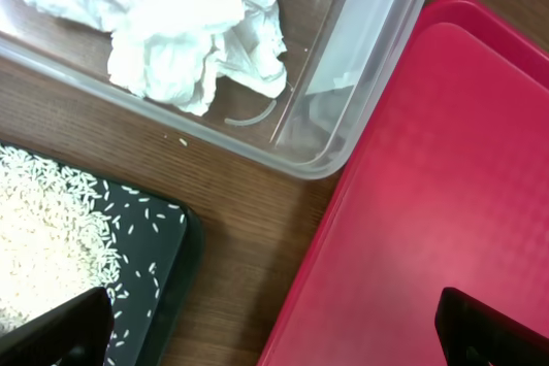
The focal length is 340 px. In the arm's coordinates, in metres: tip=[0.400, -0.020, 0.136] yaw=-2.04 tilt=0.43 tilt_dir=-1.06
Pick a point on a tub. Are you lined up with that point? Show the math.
Tub: at (359, 93)
Spot straight below the gripper: (224, 214)
Offset right in the image ≈ 0.052 m
Offset up in the image ≈ 0.070 m
Image right, in the arm's axes = (cos(yaw), sin(yaw)) = (cos(-2.04), sin(-2.04)) = (-0.452, -0.892)
Image up, in the arm's axes = (-sin(yaw), cos(yaw)) = (0.892, -0.452)
Move = offset right * image right + offset up * image up = 0.052 * (-0.452, -0.892) + 0.070 * (0.892, -0.452) = (0.039, -0.078) m
New position = tip + move = (0.400, -0.020) + (0.039, -0.078) = (0.439, -0.098) m
Length of the move = sqrt(0.039^2 + (-0.078)^2) = 0.087 m
Lined up (within 0.02 m)? 0.087 >= 0.02, so no
